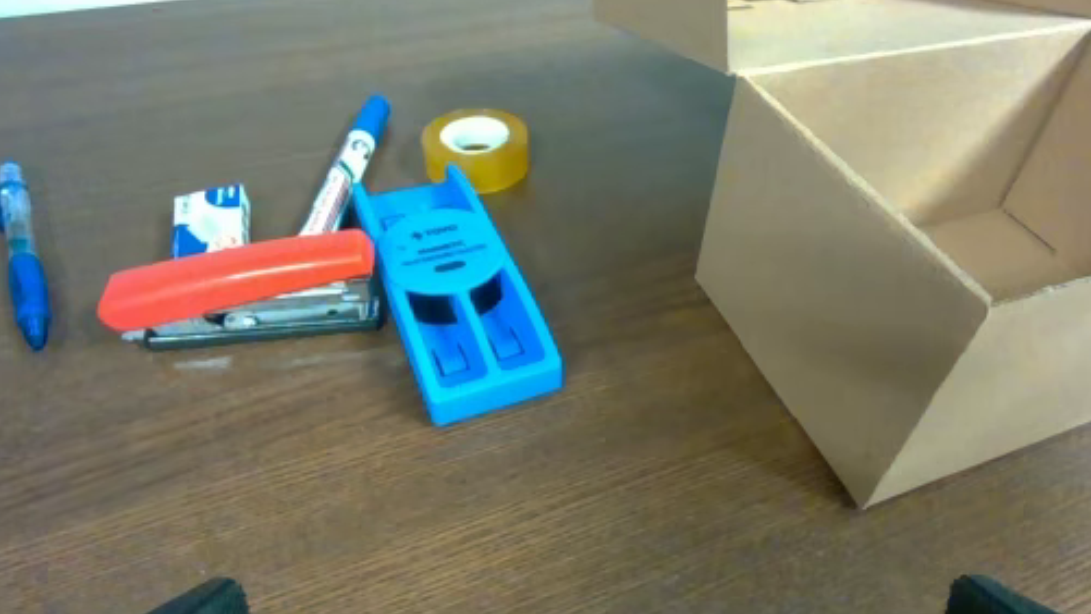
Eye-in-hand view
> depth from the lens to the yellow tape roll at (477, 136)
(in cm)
About 37.5 centimeters.
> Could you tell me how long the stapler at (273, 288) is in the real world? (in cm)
Probably 10.1 centimeters.
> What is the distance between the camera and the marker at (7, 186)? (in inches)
I'd say 13.1 inches.
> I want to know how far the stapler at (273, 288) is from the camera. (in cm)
Somewhere near 27.2 centimeters.
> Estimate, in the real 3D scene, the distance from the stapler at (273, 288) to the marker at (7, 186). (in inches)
Straight line: 7.0 inches.
